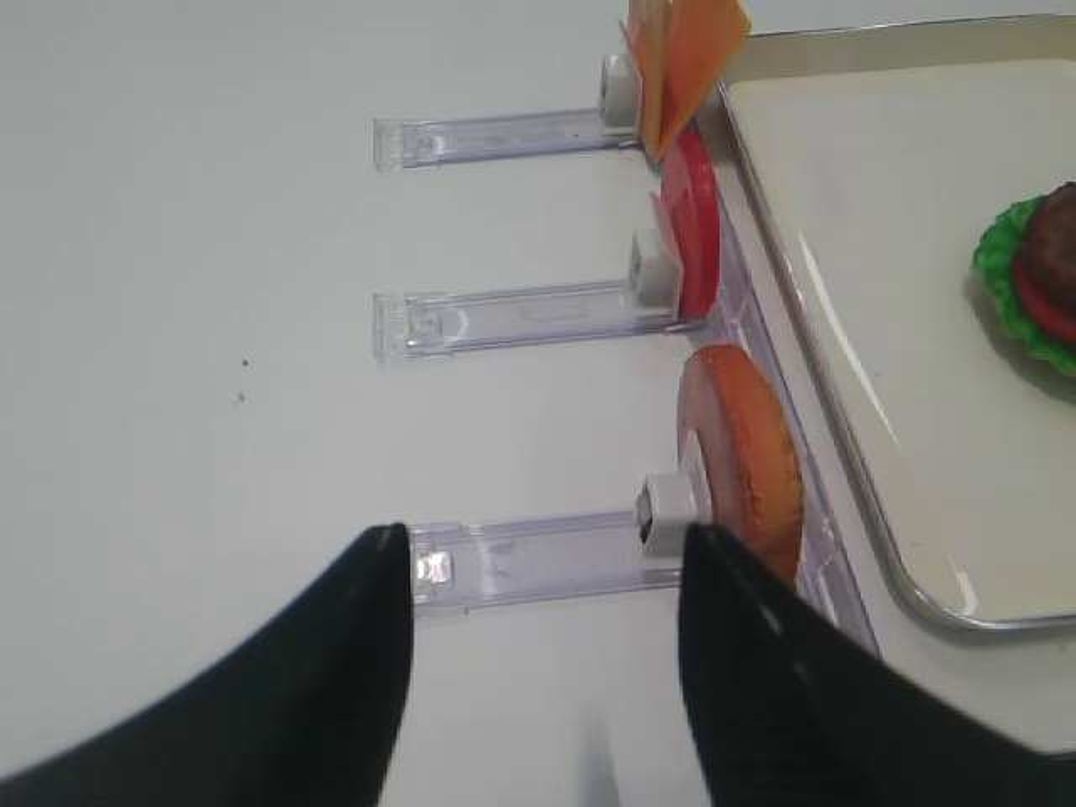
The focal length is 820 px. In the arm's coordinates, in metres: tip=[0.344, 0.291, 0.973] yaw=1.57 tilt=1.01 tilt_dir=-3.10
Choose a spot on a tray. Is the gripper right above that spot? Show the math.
Tray: pixel (942, 454)
Spot straight below the gripper: (576, 799)
Error right in the picture ≈ 0.161 m
Error up in the picture ≈ 0.130 m
Picture right, in the arm's axes = (cos(yaw), sin(yaw)) = (cos(1.57), sin(1.57)) = (0.001, 1.000)
Picture up, in the arm's axes = (-sin(yaw), cos(yaw)) = (-1.000, 0.001)
Move = error right × picture right + error up × picture up = 0.161 × (0.001, 1.000) + 0.130 × (-1.000, 0.001) = (-0.130, 0.161) m
Goal = tip + move = (0.344, 0.291) + (-0.130, 0.161) = (0.214, 0.452) m
Length of the move = √((-0.130)² + 0.161²) = 0.207 m
Lined up (within 0.02 m)? 0.207 ≥ 0.02, so no
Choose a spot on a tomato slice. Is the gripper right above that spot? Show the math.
Tomato slice: pixel (688, 246)
Spot straight below the gripper: (576, 799)
Error right in the picture ≈ 0.057 m
Error up in the picture ≈ 0.205 m
Picture right, in the arm's axes = (cos(yaw), sin(yaw)) = (cos(1.57), sin(1.57)) = (0.001, 1.000)
Picture up, in the arm's axes = (-sin(yaw), cos(yaw)) = (-1.000, 0.001)
Move = error right × picture right + error up × picture up = 0.057 × (0.001, 1.000) + 0.205 × (-1.000, 0.001) = (-0.205, 0.057) m
Goal = tip + move = (0.344, 0.291) + (-0.205, 0.057) = (0.139, 0.348) m
Length of the move = √((-0.205)² + 0.057²) = 0.213 m
Lined up (within 0.02 m)? 0.213 ≥ 0.02, so no
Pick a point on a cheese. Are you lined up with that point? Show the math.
Cheese: pixel (681, 51)
Spot straight below the gripper: (576, 799)
Error right in the picture ≈ 0.066 m
Error up in the picture ≈ 0.328 m
Picture right, in the arm's axes = (cos(yaw), sin(yaw)) = (cos(1.57), sin(1.57)) = (0.001, 1.000)
Picture up, in the arm's axes = (-sin(yaw), cos(yaw)) = (-1.000, 0.001)
Move = error right × picture right + error up × picture up = 0.066 × (0.001, 1.000) + 0.328 × (-1.000, 0.001) = (-0.328, 0.066) m
Goal = tip + move = (0.344, 0.291) + (-0.328, 0.066) = (0.016, 0.357) m
Length of the move = √((-0.328)² + 0.066²) = 0.335 m
Lined up (within 0.02 m)? 0.335 ≥ 0.02, so no
